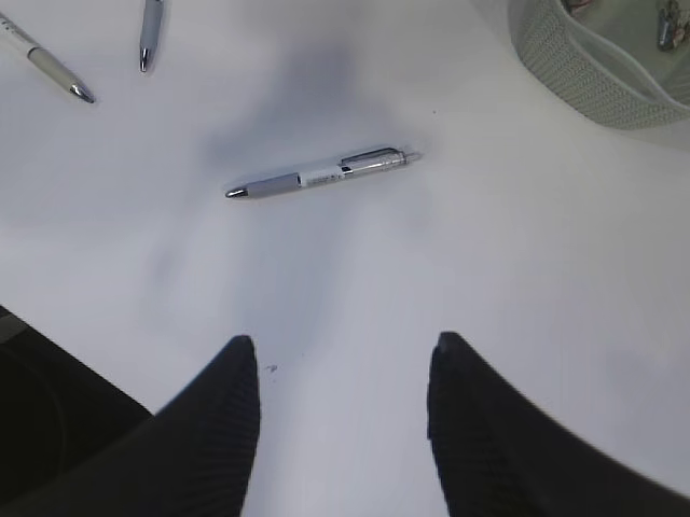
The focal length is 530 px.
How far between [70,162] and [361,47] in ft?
0.771

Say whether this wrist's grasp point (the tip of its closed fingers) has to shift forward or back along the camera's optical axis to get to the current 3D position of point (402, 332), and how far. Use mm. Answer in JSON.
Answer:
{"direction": "forward", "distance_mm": 275}

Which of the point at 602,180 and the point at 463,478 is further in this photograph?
the point at 602,180

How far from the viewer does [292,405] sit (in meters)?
0.384

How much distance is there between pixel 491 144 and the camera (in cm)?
42.0

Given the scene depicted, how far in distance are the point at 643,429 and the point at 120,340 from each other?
0.393m

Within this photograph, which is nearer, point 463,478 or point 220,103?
point 463,478

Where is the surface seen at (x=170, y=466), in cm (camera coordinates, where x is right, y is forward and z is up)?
(-2.3, 7.1, -3.0)

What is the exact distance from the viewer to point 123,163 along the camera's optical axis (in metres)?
0.392

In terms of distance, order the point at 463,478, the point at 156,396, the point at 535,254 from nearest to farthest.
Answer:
1. the point at 463,478
2. the point at 156,396
3. the point at 535,254

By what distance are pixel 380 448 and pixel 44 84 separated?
363 mm

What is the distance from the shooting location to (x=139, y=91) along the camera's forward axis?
0.399 m

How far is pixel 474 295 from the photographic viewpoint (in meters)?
0.405

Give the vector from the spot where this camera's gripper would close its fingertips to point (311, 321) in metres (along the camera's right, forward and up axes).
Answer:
(-0.026, 0.270, -0.036)

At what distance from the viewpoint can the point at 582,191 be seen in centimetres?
42.2

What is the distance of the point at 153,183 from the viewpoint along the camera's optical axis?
0.392m

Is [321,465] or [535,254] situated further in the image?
[535,254]

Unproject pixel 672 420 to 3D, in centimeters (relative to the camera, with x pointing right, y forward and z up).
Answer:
(24.8, 40.7, -14.0)

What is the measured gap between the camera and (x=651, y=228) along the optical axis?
423mm

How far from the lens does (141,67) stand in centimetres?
39.7

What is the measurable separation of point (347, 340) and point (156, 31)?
0.895 ft

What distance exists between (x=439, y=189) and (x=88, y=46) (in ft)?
0.935

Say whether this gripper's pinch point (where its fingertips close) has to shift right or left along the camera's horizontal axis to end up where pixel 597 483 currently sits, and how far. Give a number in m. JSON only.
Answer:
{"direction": "right", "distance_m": 0.032}

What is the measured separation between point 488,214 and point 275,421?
22.3 cm

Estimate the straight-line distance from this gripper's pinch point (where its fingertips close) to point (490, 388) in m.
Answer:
0.039

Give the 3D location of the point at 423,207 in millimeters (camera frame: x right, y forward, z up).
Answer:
(59, 409, 24)

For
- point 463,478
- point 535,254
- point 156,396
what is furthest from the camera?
point 535,254
